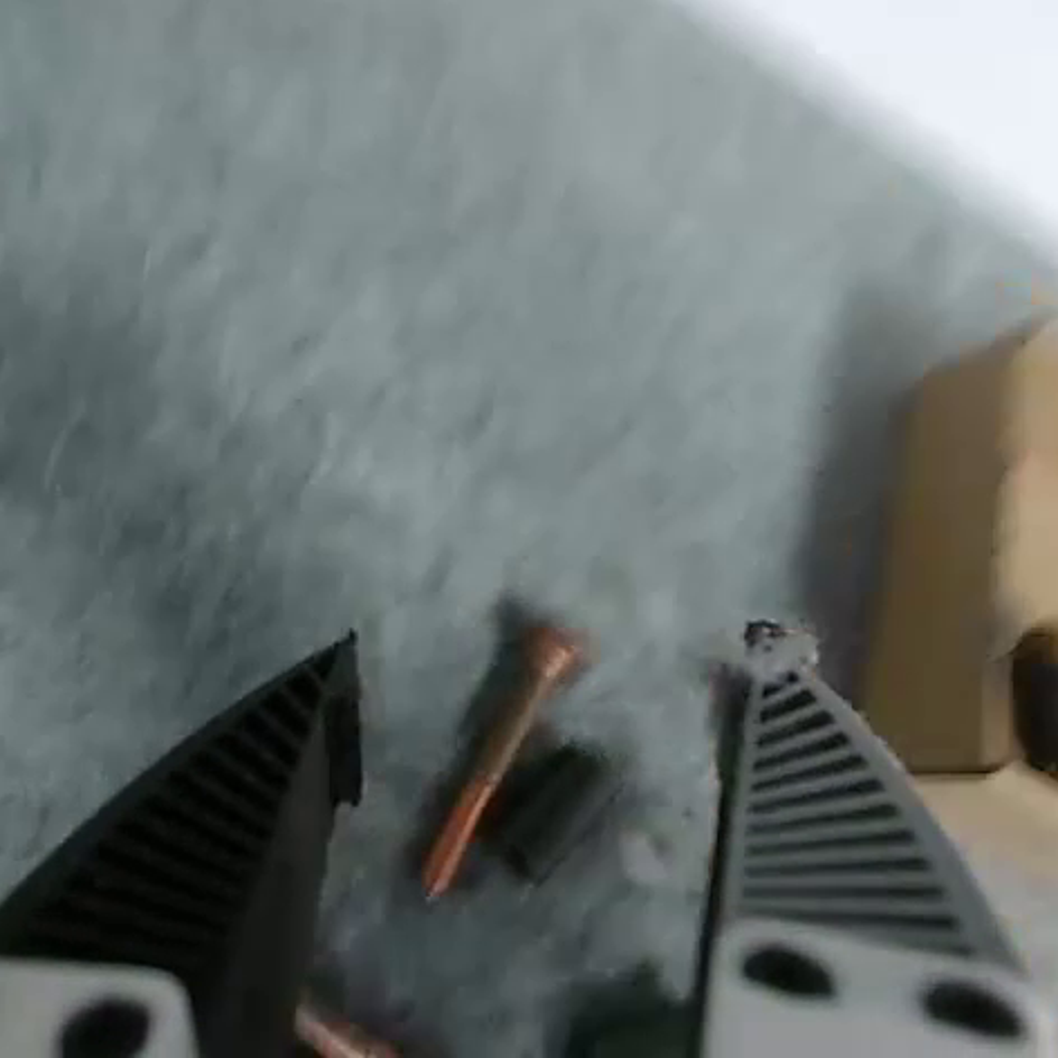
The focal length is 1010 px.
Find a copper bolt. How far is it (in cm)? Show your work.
Position in the image: (552, 648)
Endpoints: (424, 871), (564, 631)
Span in pixels = sqrt((564 - 424)**2 + (871 - 631)**2) = 278 px
Real span ~ 6.8 cm
Depth = focal length * real span / span in pixels = 1010 * 6.8 / 278 = 24.7 cm
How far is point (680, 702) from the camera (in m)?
0.276
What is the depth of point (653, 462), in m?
0.300
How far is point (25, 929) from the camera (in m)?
0.082
